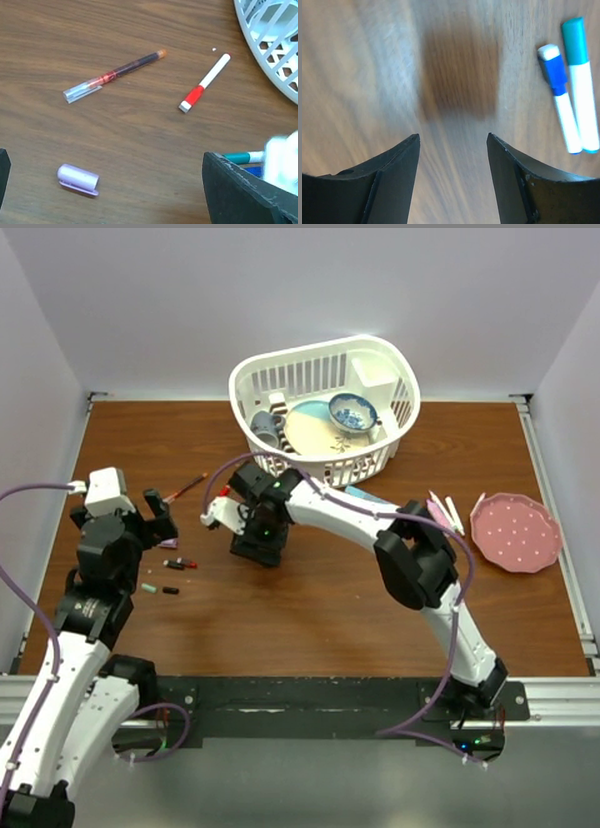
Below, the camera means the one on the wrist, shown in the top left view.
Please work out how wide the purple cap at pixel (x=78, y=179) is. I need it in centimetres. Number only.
2.2

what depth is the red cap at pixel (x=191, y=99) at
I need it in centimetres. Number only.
40.2

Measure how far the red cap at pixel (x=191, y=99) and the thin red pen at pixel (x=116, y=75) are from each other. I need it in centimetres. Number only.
9.3

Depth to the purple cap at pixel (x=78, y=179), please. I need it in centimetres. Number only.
33.0

